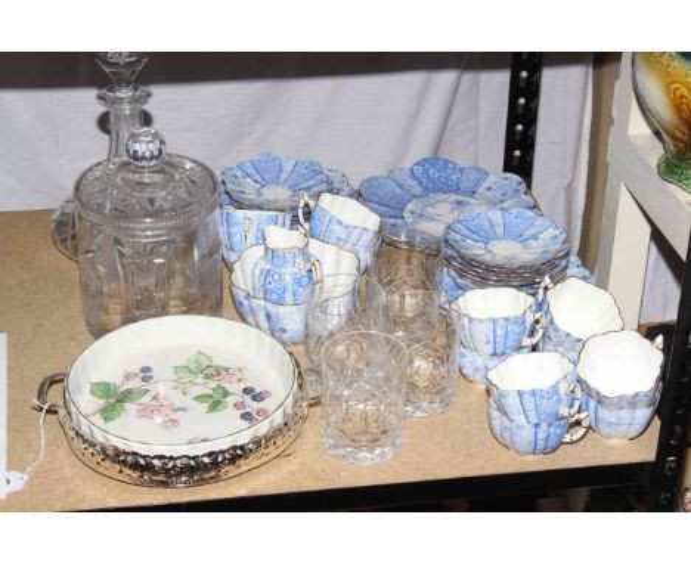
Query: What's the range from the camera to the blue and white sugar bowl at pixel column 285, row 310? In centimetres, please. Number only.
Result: 178
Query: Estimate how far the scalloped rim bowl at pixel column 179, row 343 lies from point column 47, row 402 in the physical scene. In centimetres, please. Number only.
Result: 15
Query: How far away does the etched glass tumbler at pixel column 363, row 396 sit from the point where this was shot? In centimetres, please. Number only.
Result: 171
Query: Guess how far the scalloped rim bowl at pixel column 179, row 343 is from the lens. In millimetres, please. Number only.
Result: 1788
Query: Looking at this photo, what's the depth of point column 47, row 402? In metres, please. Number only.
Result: 1.71
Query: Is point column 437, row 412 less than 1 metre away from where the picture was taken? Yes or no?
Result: no
